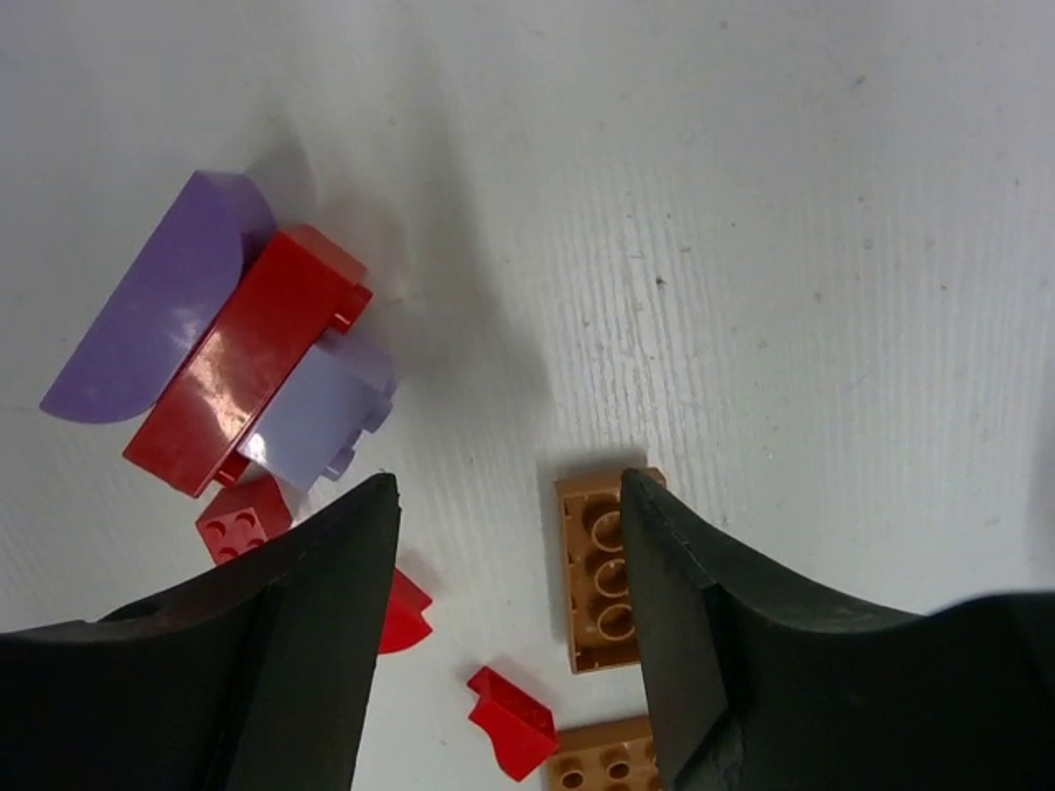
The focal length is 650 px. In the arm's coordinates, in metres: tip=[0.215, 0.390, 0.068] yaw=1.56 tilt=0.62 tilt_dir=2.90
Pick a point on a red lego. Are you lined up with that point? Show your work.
Red lego: at (518, 724)
Where the gripper would land, going straight down: (490, 429)
Gap right in the image ≈ 0.005 m
Gap up in the image ≈ -0.096 m
Image right, in the arm's axes = (cos(yaw), sin(yaw)) = (cos(1.56), sin(1.56)) = (0.011, 1.000)
Image up, in the arm's axes = (-sin(yaw), cos(yaw)) = (-1.000, 0.011)
Move = gap right × image right + gap up × image up = 0.005 × (0.011, 1.000) + (-0.096) × (-1.000, 0.011) = (0.096, 0.004) m
Goal = tip + move = (0.215, 0.390) + (0.096, 0.004) = (0.311, 0.394) m
Length of the move = √(0.096² + 0.004²) = 0.096 m
Lined up (within 0.02 m)? 0.096 ≥ 0.02, so no
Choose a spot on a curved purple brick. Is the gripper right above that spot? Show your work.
Curved purple brick: at (218, 226)
Where the gripper would land, going straight down: (490, 429)
Gap right in the image ≈ -0.058 m
Gap up in the image ≈ 0.058 m
Image right, in the arm's axes = (cos(yaw), sin(yaw)) = (cos(1.56), sin(1.56)) = (0.011, 1.000)
Image up, in the arm's axes = (-sin(yaw), cos(yaw)) = (-1.000, 0.011)
Move = gap right × image right + gap up × image up = -0.058 × (0.011, 1.000) + 0.058 × (-1.000, 0.011) = (-0.059, -0.057) m
Goal = tip + move = (0.215, 0.390) + (-0.059, -0.057) = (0.156, 0.333) m
Length of the move = √((-0.059)² + (-0.057)²) = 0.082 m
Lined up (within 0.02 m)? 0.082 ≥ 0.02, so no
